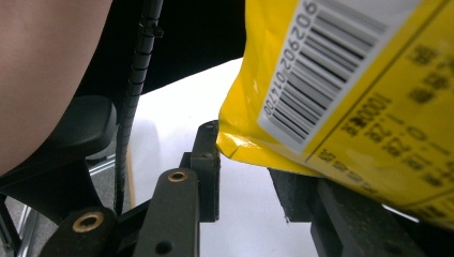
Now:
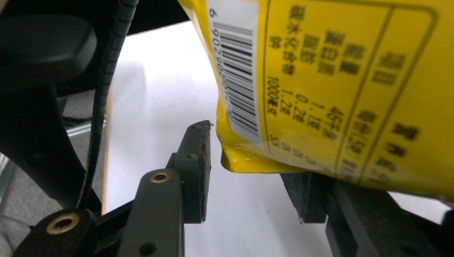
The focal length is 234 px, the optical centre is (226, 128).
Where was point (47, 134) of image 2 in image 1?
[82, 194]
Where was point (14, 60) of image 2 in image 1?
[59, 144]
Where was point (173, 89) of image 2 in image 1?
[184, 144]
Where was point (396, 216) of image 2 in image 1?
on the gripper
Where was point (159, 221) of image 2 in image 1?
on the gripper
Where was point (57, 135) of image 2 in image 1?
[89, 193]
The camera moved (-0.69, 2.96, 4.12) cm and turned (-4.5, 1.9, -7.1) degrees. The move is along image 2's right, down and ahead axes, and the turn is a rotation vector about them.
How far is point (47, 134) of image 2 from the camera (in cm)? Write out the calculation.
Same point in image 1: (82, 194)
Lens distortion: small
With the camera's turn undone = (82, 194) rotated by (4.5, -1.9, 7.1) degrees = (67, 157)
Parallax in y = 157 - 134 = 23 px
Pixels from centre = 157 - 128 = 29 px
Depth = (focal length * move down - pixels from centre * move ahead) / parallax = (234 * 2.96 - 29 * 4.12) / 23 = (692.64 - 119.48) / 23 = 573.16 / 23 = 24.9 cm
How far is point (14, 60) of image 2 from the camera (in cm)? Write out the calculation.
Same point in image 1: (59, 144)
Lens distortion: small
With the camera's turn undone = (59, 144) rotated by (4.5, -1.9, 7.1) degrees = (47, 104)
Parallax in y = 104 - 60 = 44 px
Pixels from centre = 104 - 128 = -24 px
Depth = (focal length * move down - pixels from centre * move ahead) / parallax = (234 * 2.96 - (-24) * 4.12) / 44 = (692.64 - (-98.88)) / 44 = 791.52 / 44 = 18.0 cm
